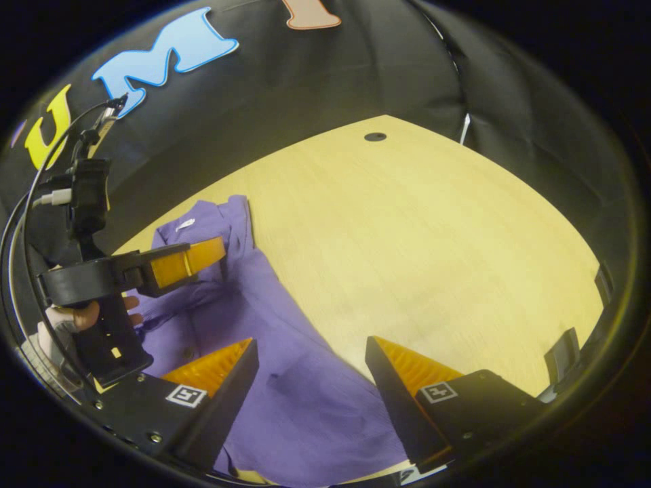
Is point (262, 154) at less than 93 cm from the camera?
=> Yep
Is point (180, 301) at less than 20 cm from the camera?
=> Nope
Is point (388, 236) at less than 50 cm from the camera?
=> Yep
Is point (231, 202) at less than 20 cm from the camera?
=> Nope
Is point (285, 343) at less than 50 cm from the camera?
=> Yep
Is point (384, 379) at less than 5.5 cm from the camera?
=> Nope
